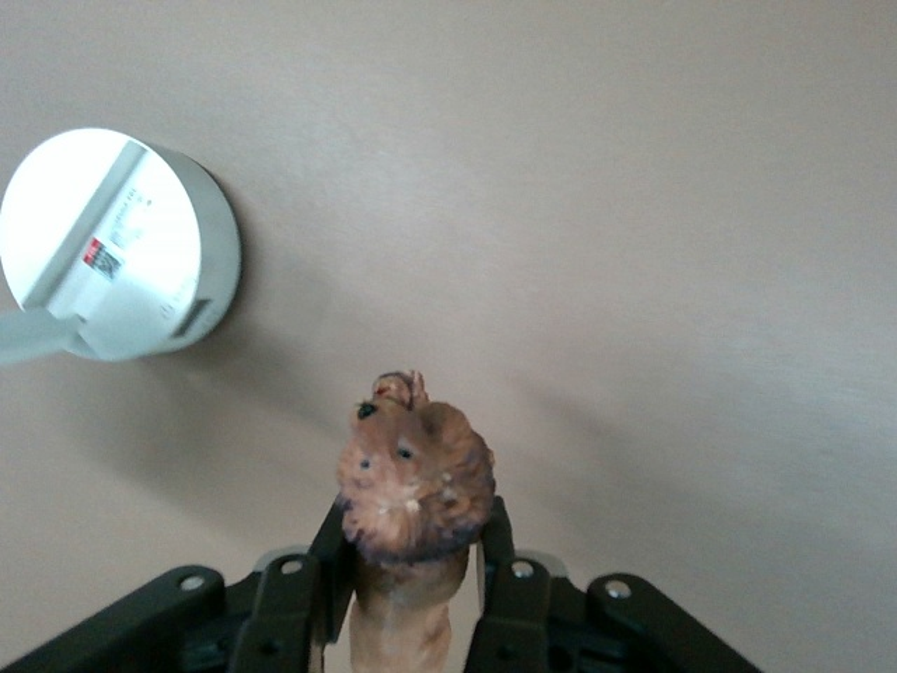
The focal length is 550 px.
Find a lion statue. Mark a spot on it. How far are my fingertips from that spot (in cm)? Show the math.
Where the fingertips would meet: at (418, 548), depth: about 16.4 cm
Lion statue: at (412, 484), depth: about 11.1 cm
Forward = object depth - fingertip depth = 11.1 - 16.4 = -5.3 cm
Right of the fingertips: about 0.2 cm
Down from the fingertips: about -3.3 cm
Total distance = sqrt(forward^2 + right^2 + down^2) = sqrt((-5.3)^2 + 0.2^2 + (-3.3)^2) = 6.2 cm
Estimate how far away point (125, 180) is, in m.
0.271
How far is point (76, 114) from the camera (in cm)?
30.6
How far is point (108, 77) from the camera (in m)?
0.301
